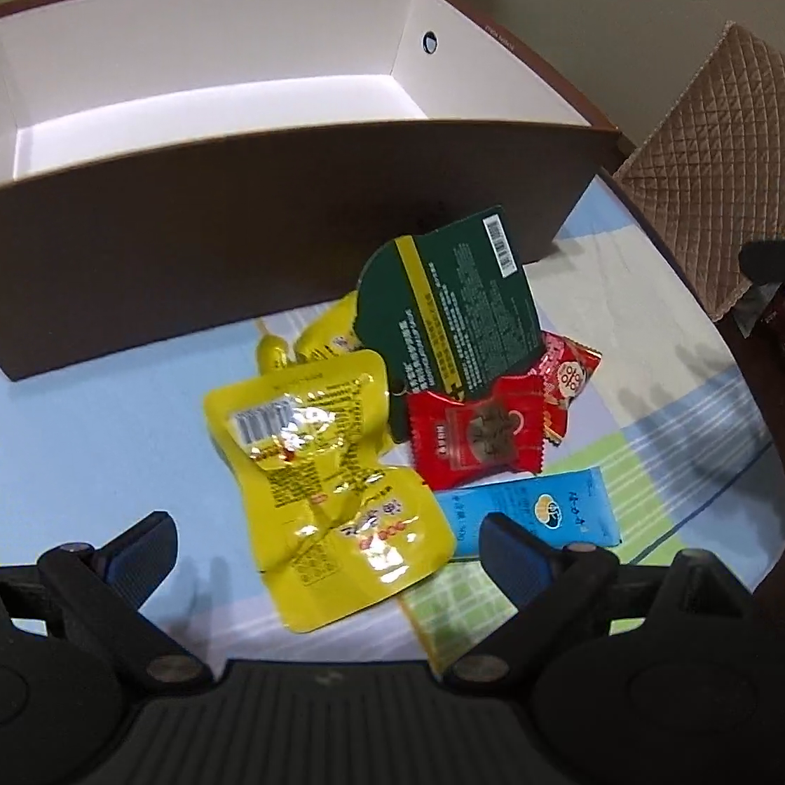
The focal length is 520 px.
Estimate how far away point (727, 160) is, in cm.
81.7
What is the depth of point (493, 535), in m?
0.12
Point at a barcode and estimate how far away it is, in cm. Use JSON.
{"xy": [495, 232], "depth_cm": 25.9}
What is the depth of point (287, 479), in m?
0.22
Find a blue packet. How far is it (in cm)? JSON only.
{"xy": [565, 507], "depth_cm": 24.3}
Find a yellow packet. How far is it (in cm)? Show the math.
Position in the image: (343, 529)
Opposite edges: (281, 368), (376, 602)
Apparent span = sqrt((376 - 281)^2 + (602 - 368)^2) = 253 px
True span ≈ 10.8 cm
Distance = focal length * true span / apparent span = 520 * 10.8 / 253 = 22.2 cm
